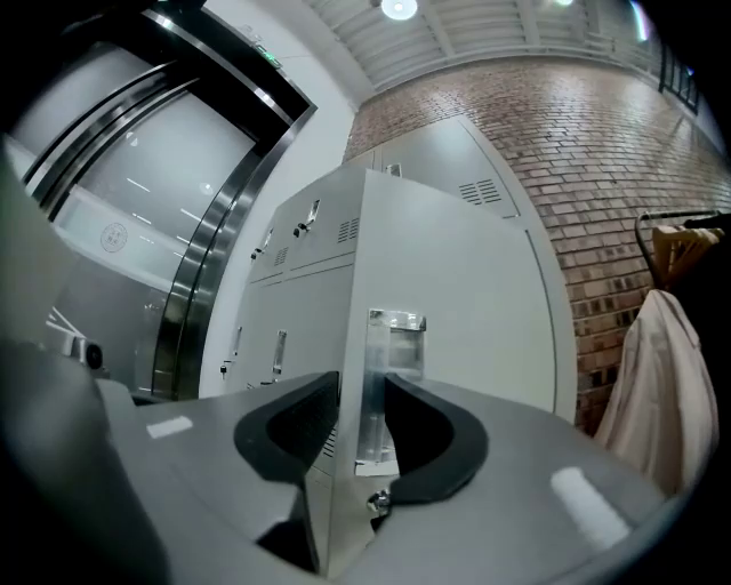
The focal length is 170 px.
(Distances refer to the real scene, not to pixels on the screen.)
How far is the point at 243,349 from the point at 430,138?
86.6 cm

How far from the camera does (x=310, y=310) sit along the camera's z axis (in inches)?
14.96

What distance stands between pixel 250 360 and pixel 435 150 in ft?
2.576

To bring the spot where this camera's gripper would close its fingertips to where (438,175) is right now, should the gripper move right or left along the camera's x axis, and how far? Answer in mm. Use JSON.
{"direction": "right", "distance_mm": 169}

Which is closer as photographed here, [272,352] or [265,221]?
[272,352]

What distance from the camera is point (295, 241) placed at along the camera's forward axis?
53.2 centimetres

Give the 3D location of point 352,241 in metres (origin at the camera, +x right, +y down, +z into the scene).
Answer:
(-0.029, -0.110, 0.388)

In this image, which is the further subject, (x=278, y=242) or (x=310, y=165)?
(x=310, y=165)

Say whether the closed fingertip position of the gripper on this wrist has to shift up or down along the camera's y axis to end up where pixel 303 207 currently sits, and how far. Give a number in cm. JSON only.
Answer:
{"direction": "up", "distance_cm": 36.7}

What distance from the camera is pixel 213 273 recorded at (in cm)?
53.6

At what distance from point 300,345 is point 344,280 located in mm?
173

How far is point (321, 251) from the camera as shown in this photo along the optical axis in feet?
1.425

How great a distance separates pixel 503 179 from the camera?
9.46 inches

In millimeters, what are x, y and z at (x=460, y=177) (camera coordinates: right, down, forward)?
(198, -230, 291)

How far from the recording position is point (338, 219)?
0.448m

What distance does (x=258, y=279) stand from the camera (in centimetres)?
58.8

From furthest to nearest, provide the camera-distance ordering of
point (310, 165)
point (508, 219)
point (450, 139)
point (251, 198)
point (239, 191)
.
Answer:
point (310, 165) > point (239, 191) > point (251, 198) > point (450, 139) > point (508, 219)

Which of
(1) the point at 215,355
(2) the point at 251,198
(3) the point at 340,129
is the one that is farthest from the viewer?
(3) the point at 340,129

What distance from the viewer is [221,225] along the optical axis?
2.376 ft

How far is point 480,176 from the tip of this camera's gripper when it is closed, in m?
0.399

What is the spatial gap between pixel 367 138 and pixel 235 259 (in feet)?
5.761

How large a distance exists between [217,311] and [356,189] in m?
0.663

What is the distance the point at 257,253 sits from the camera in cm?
64.5

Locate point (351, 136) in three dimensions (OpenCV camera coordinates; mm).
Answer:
(-165, -1868, 1694)

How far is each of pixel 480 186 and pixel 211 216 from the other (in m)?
1.117

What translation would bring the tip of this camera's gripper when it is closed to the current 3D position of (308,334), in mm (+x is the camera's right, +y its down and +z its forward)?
(-114, 44, 251)

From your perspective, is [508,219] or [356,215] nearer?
[508,219]
